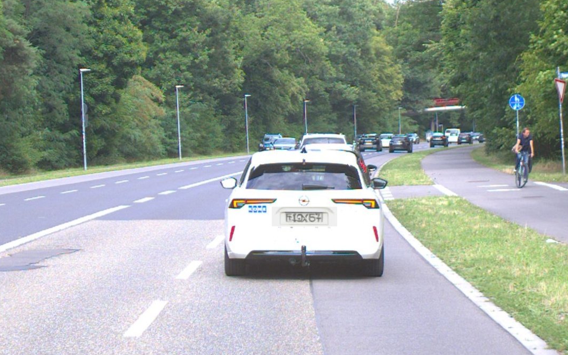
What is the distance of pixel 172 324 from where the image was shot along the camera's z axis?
1500cm

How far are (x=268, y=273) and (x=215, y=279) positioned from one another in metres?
0.95

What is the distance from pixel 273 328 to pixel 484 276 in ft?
19.7

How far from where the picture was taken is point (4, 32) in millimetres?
75329

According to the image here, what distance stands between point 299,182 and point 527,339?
5.46m

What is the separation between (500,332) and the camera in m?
14.7

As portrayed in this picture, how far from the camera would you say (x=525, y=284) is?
752 inches

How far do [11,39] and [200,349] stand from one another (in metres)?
63.3

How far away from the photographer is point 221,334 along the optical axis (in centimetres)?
1423

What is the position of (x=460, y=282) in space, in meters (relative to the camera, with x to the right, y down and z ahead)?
(1.92, 1.13, 19.88)

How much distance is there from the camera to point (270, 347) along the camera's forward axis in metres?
13.4

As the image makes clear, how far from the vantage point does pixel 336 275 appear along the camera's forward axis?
2055 cm

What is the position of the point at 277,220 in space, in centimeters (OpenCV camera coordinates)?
(-7, 44, 1899)

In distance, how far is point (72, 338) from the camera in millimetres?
13898

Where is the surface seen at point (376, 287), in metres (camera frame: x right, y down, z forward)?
(0.96, 1.14, 18.93)

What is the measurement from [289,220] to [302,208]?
0.19m

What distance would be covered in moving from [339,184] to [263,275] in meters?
1.80

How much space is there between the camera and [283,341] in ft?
45.1
